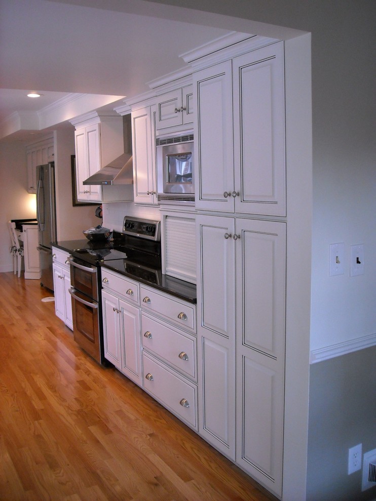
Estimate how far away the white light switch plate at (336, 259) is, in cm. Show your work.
Opposite edges: (336, 243), (336, 275)
True size ≈ 13.7 cm
Size in pixels = 275 − 243 = 32 px
Focal length ≈ 480 px
Distance from the camera = focal length × true size ÷ size in pixels = 480 × 13.7 ÷ 32 = 205.5 cm
